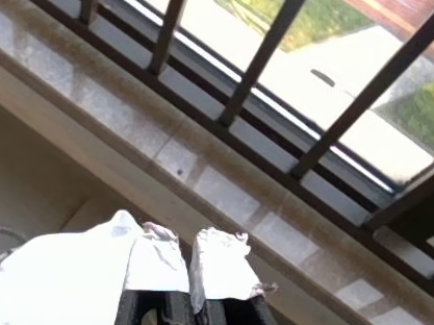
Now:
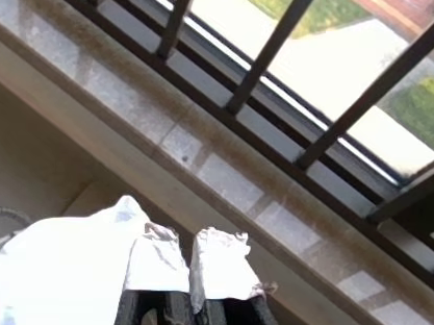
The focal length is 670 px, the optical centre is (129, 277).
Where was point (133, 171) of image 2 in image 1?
[130, 185]
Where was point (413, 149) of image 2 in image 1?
[411, 156]
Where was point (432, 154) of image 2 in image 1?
[428, 159]
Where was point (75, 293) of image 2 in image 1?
[73, 307]
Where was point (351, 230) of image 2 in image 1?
[347, 238]
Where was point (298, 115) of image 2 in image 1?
[290, 125]
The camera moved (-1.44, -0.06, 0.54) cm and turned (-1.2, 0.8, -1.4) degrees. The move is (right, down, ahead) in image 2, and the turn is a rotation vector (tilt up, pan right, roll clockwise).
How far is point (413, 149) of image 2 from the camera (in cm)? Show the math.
In image 1: (411, 156)
Lens distortion: small
Corrected for the turn = (411, 156) rotated by (1.2, -0.8, 1.4) degrees = (404, 149)
Disparity in x = 404 - 413 = -9 px, too small to triangulate
Estimated depth ~ 76.0 cm
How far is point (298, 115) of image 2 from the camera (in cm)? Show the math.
In image 1: (290, 125)
Lens distortion: small
Corrected for the turn = (290, 125) rotated by (1.2, -0.8, 1.4) degrees = (285, 115)
Disparity in x = 285 - 298 = -13 px
Pixels from centre = 285 - 129 = 156 px
Depth = (focal length * move right - pixels from centre * move ahead) / disparity = (670 * (-1.44) - 156 * 0.54) / (-13) = (-964.8 - 84.24) / (-13) = -1049.04 / (-13) = 80.7 cm
